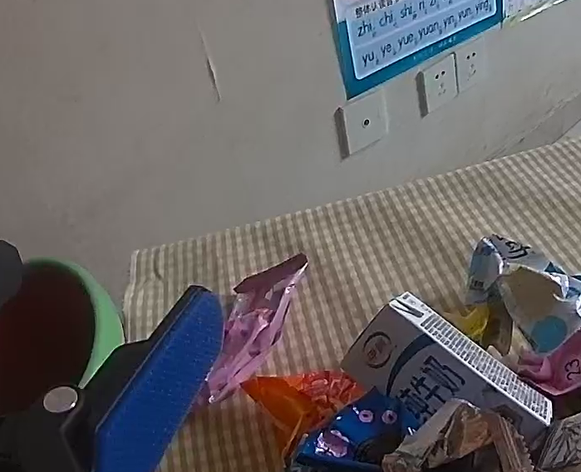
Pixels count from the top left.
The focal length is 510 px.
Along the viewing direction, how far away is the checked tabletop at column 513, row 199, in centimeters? ~43.0 cm
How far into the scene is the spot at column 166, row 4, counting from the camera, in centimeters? ~53.9 cm
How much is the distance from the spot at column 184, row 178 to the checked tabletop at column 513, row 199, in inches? ~16.5 in
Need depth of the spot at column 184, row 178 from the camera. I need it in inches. ~26.3 in
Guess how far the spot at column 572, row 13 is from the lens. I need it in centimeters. ~98.8 cm
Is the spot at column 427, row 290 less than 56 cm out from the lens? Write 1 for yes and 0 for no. 1
